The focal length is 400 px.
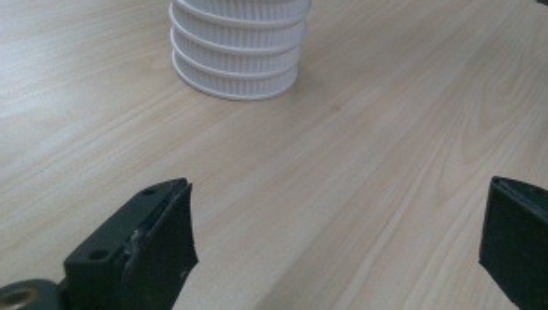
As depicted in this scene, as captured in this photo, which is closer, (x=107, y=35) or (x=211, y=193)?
(x=211, y=193)

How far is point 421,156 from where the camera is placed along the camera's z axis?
21.8 cm

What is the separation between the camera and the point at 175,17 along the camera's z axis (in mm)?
216

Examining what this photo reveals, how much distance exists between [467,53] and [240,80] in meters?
0.20

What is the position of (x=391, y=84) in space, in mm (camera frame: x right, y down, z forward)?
(80, -48, 267)

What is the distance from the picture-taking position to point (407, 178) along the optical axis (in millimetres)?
204

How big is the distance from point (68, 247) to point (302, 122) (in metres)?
0.13

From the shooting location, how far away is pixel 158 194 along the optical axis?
0.298 feet

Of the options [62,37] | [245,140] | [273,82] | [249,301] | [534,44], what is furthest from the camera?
[534,44]

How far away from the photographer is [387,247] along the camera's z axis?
17.2 centimetres

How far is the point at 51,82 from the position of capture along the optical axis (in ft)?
0.72

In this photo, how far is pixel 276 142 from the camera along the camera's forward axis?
211 mm

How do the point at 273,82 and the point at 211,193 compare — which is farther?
the point at 273,82

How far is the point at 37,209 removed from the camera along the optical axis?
0.540 feet

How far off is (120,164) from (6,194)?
0.04 metres

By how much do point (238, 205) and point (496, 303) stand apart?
0.391ft

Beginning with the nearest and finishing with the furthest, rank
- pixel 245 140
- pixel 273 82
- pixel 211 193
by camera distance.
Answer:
pixel 211 193
pixel 245 140
pixel 273 82

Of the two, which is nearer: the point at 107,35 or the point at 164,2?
the point at 107,35

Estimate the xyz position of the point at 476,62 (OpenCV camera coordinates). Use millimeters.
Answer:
(162, -74, 307)

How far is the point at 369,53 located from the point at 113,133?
0.19m

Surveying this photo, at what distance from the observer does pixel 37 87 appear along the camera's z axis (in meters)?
0.22

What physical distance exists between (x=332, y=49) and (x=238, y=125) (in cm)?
11.3

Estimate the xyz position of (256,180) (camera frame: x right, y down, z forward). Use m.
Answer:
(-0.008, 0.012, 0.190)
